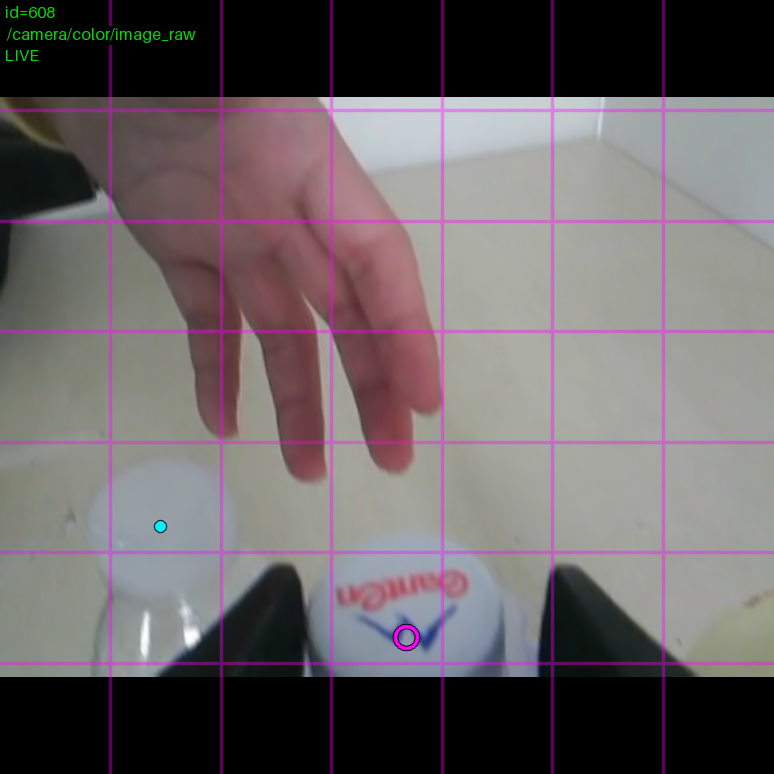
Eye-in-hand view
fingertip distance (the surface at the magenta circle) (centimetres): 0.8
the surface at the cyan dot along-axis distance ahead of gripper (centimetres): 4.7
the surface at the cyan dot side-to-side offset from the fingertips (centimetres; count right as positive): -6.0
